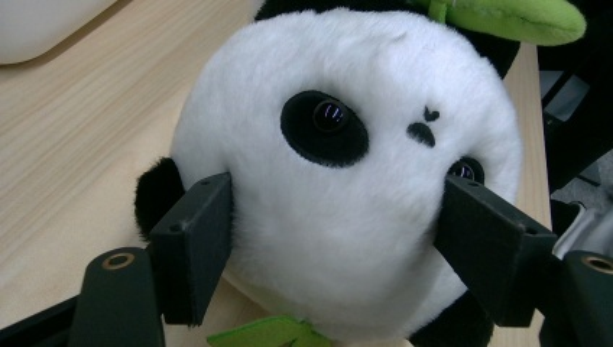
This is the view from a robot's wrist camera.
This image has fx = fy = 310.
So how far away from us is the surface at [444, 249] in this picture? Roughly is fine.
8cm
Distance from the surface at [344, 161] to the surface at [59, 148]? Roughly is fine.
16cm
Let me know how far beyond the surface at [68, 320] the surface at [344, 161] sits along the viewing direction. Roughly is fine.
4cm
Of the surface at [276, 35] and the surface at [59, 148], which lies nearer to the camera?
the surface at [276, 35]
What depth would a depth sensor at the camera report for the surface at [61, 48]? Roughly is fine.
20cm
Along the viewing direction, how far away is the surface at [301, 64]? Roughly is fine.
10cm
